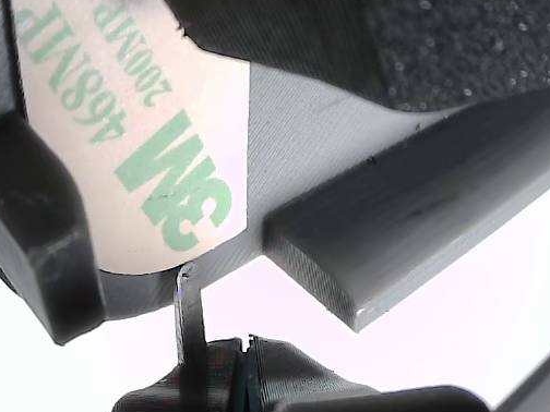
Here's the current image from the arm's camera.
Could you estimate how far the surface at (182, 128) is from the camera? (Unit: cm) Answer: 9.2 cm
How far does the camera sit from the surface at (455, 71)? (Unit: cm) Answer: 6.1 cm
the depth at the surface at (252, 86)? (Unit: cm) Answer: 9.8 cm
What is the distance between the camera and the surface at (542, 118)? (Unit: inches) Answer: 5.7 in
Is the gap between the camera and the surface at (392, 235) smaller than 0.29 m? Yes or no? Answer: yes
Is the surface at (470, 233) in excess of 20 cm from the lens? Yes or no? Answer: no
